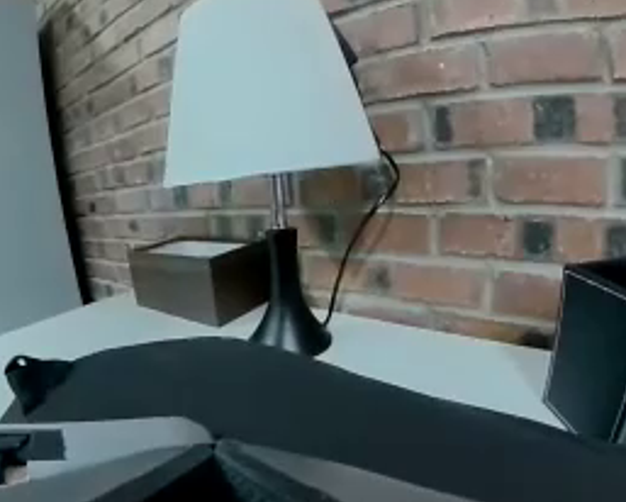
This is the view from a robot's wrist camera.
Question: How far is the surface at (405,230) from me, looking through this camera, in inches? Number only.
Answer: 17.5

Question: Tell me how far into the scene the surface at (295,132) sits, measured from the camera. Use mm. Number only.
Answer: 279

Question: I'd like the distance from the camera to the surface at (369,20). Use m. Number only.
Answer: 0.399

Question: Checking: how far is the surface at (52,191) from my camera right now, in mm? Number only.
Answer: 755

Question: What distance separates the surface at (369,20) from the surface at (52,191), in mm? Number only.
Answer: 800

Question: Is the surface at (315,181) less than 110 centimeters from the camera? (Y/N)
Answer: Y.

